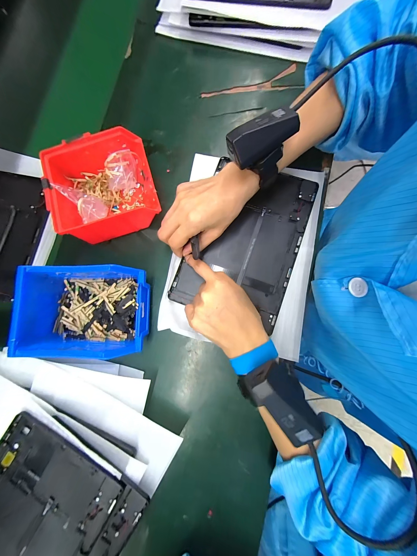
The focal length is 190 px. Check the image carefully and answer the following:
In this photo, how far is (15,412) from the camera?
235mm

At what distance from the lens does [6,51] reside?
48.8cm

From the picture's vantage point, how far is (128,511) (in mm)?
220

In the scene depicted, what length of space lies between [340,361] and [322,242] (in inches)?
6.32

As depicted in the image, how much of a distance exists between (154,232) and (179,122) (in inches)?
7.56

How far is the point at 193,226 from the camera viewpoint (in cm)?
22.5

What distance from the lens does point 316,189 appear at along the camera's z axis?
0.949 ft

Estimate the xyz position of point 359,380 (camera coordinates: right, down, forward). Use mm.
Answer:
(148, 101, 191)

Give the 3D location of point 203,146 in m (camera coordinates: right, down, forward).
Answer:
(-0.008, -0.216, 0.319)

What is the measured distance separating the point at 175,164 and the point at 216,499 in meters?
0.48

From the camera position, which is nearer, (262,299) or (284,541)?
(262,299)

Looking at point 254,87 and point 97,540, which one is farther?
point 254,87

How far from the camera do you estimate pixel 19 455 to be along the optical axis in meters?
0.23

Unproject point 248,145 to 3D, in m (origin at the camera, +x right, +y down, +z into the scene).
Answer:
(0.040, -0.132, 0.195)

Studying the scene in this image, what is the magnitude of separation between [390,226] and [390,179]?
0.04 metres

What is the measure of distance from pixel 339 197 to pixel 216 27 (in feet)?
3.06

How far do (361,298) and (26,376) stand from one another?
404 mm

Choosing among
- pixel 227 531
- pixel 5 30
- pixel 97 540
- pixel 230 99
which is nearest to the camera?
pixel 97 540

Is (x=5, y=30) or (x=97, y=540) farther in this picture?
(x=5, y=30)

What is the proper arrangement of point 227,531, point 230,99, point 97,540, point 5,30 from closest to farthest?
point 97,540, point 227,531, point 230,99, point 5,30

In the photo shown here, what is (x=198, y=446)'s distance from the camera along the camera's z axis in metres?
0.26

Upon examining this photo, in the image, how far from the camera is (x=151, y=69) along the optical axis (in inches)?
13.57

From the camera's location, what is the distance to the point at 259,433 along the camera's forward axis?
0.26 meters
